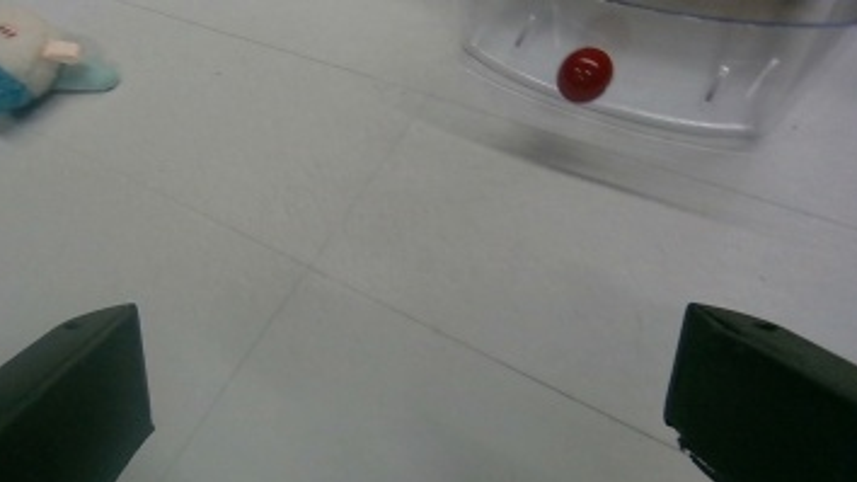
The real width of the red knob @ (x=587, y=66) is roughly 0.6 in.
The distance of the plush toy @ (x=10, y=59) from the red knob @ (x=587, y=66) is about 9.7 in.
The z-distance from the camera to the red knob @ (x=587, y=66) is 6.6 in.
